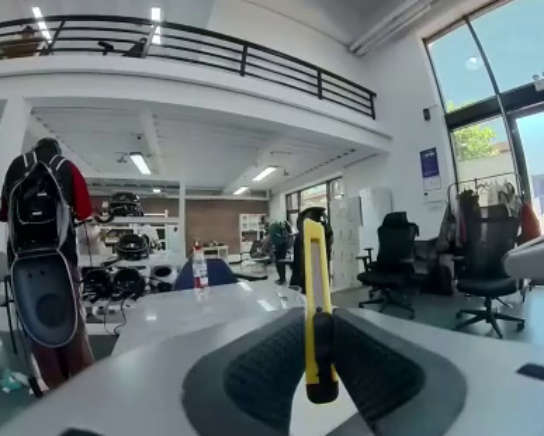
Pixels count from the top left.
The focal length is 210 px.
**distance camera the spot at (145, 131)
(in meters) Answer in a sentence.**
From the viewpoint of this photo, the spot at (145, 131) is 2.880 m away.

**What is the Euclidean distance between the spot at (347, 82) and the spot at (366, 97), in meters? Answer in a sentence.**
The direct distance between the spot at (347, 82) and the spot at (366, 97) works out to 0.513 m.

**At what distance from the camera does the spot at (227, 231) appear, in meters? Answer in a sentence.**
In this image, the depth of the spot at (227, 231) is roughly 5.024 m.

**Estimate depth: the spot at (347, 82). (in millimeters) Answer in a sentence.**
The spot at (347, 82) lies at roughly 3197 mm from the camera.

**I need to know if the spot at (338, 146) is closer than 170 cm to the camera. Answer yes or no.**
No.

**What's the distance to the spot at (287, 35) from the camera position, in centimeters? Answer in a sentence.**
The spot at (287, 35) lies at roughly 288.0 cm from the camera.

